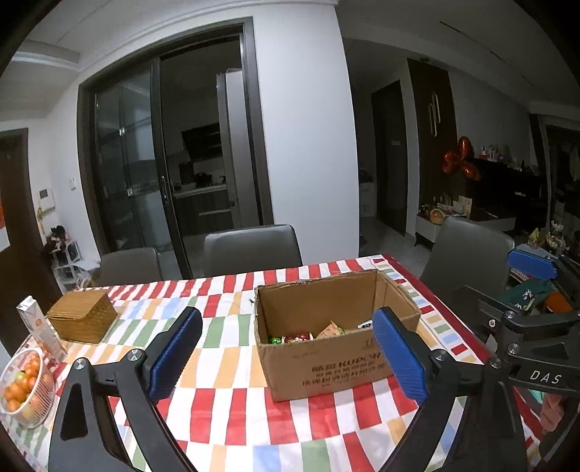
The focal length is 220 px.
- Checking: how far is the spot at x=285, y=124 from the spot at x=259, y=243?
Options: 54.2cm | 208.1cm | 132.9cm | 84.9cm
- 84.9cm
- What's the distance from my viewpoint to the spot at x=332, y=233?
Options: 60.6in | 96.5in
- 60.6in
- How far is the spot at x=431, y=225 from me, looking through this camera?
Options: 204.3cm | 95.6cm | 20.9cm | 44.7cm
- 204.3cm
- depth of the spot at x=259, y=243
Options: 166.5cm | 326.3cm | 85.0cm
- 85.0cm
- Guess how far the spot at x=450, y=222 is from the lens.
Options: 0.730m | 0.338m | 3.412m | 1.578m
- 0.730m
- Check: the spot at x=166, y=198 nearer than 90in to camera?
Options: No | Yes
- Yes
